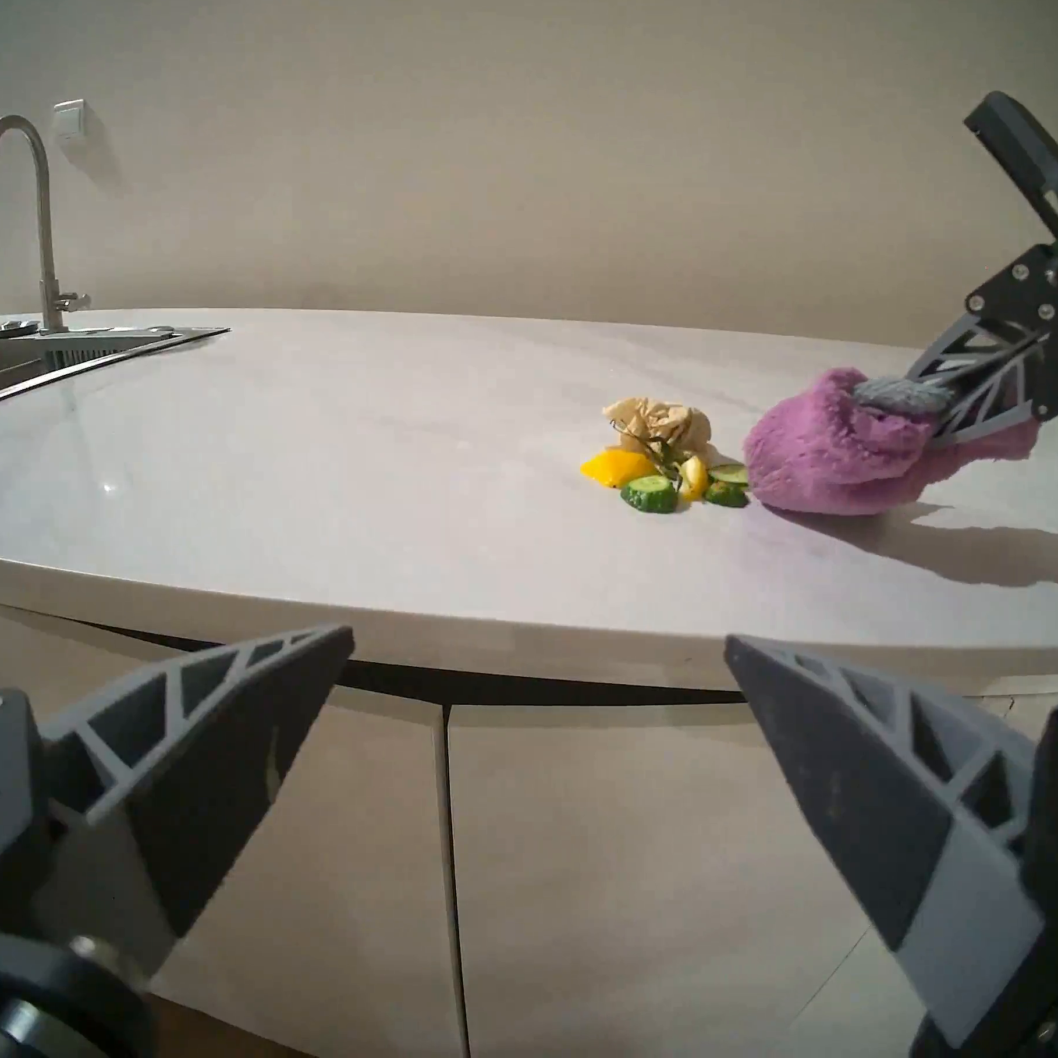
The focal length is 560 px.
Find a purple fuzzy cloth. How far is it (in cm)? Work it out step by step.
Location: (819, 454)
Edge pixels: (747, 436), (1031, 450)
Apparent span = sqrt((1031 - 747)^2 + (450 - 436)^2) = 284 px
Real span ≈ 11.4 cm
Depth = focal length * real span / apparent span = 560 * 11.4 / 284 = 22.5 cm
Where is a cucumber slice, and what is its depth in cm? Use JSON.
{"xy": [654, 494], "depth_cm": 25.2}
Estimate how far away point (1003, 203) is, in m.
0.977
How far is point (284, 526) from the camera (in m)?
0.222
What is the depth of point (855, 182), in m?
0.978
